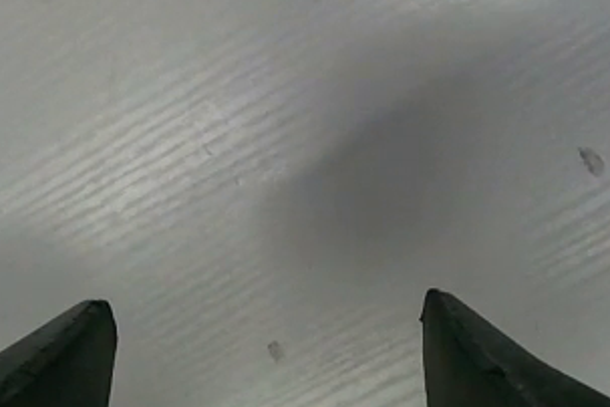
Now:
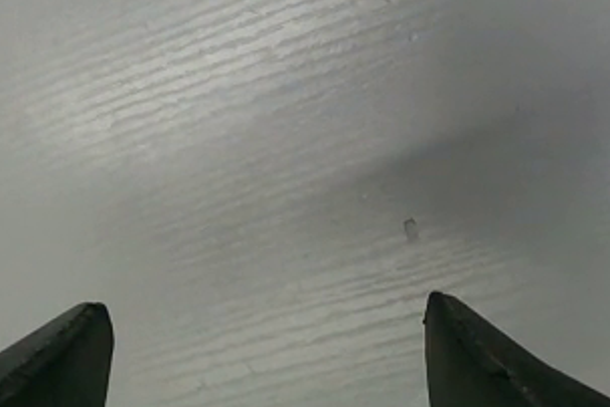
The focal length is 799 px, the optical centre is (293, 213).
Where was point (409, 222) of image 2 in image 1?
[273, 345]
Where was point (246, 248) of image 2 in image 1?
[132, 397]
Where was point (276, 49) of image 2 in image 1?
[123, 212]
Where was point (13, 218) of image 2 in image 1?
out of view
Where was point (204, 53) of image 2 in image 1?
[59, 227]
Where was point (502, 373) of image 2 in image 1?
on the gripper
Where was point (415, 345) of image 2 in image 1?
out of view
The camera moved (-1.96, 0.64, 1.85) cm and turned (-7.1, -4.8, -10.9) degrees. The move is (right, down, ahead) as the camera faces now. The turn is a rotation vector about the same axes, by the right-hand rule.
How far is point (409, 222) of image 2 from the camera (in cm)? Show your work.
In image 1: (273, 345)
Lens distortion: small
Without the rotation = (273, 345) rotated by (7.1, 4.8, 10.9) degrees = (325, 246)
Disparity in x = 325 − 409 = -84 px
Pixels from centre = 325 − 293 = 32 px
Depth = (focal length × move right − pixels from centre × move ahead) ÷ disparity = (799 × (-1.96) − 32 × 1.85) ÷ (-84) = (-1566.04 − 59.2) ÷ (-84) = -1625.24 ÷ (-84) = 19.3 cm
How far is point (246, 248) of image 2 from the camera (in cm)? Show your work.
In image 1: (132, 397)
Lens distortion: small
Without the rotation = (132, 397) rotated by (7.1, 4.8, 10.9) degrees = (181, 268)
Disparity in x = 181 − 246 = -65 px
Pixels from centre = 181 − 293 = -112 px
Depth = (focal length × move right − pixels from centre × move ahead) ÷ disparity = (799 × (-1.96) − (-112) × 1.85) ÷ (-65) = (-1566.04 − (-207.2)) ÷ (-65) = -1358.84 ÷ (-65) = 20.9 cm
